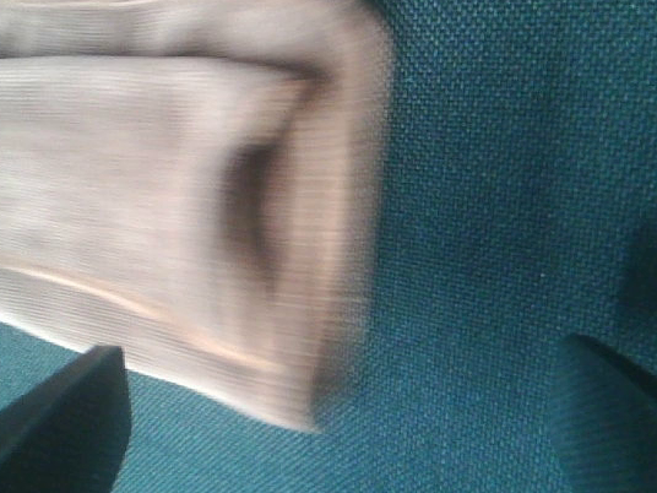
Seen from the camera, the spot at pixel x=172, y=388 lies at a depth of 0.220 metres.
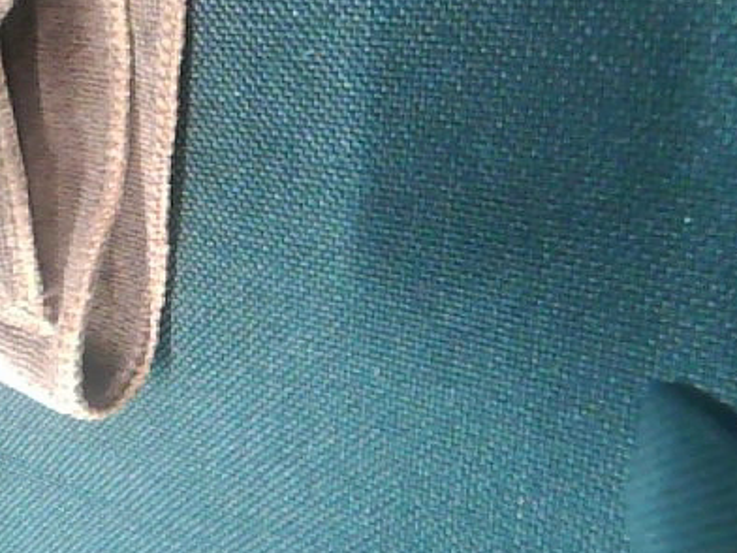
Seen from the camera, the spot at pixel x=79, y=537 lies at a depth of 0.230 metres.
